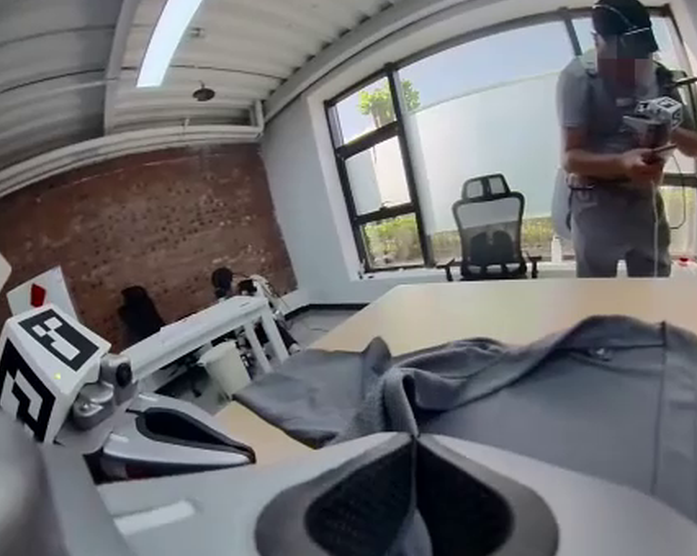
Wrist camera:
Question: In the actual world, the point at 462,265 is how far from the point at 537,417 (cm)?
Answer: About 170.6 centimetres.

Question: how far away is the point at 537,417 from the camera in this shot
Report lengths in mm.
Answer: The depth is 151 millimetres.

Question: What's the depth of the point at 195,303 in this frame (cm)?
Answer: 278.4 centimetres.

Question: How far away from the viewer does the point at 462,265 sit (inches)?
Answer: Depth: 67.0 inches.

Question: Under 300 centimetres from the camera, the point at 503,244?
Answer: Yes.

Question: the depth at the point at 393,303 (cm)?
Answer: The camera is 60.6 centimetres from the point at 393,303.

